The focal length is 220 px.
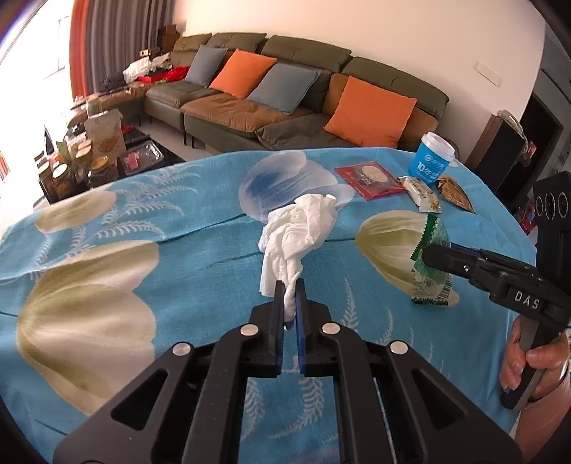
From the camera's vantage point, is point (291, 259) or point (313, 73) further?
point (313, 73)

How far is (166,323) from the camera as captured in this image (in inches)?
3.81

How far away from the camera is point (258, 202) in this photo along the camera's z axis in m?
0.17

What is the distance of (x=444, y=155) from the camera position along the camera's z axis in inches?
8.72

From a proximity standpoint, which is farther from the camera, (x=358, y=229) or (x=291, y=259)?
(x=358, y=229)

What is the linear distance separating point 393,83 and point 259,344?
140.3cm

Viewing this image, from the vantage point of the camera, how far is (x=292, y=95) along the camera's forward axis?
1115 millimetres

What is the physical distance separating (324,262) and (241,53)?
1701mm

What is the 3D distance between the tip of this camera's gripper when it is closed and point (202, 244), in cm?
6.1

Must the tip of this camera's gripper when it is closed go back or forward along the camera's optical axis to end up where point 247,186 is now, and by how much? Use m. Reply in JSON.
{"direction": "forward", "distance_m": 0.048}

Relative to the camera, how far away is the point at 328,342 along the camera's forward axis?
7.1 centimetres

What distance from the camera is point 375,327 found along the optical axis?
11.7 centimetres

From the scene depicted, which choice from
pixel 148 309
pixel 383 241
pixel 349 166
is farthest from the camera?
pixel 349 166

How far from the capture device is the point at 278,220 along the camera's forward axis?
138mm

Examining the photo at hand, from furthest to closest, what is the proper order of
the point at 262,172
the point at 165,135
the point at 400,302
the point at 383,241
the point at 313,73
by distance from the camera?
the point at 165,135 → the point at 313,73 → the point at 262,172 → the point at 383,241 → the point at 400,302

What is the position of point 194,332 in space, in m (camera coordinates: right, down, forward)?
(-0.049, 0.054, 0.098)

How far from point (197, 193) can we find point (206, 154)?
1207 millimetres

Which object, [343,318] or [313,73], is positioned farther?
[313,73]

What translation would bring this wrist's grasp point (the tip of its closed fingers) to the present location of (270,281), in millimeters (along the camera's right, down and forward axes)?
(-10, -6, -11)

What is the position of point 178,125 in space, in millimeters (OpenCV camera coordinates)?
(-741, -703, 1230)

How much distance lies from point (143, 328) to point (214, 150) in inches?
47.99

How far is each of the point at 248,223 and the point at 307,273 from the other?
5.3 cm

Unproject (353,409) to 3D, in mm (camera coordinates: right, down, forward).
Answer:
(17, 48, 41)

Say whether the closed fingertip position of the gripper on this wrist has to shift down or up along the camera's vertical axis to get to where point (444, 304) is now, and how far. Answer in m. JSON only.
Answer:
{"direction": "down", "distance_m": 0.025}

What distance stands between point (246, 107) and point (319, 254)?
1288 mm

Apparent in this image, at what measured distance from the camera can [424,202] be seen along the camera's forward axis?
0.696ft

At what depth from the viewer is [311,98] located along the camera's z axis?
115.7 centimetres
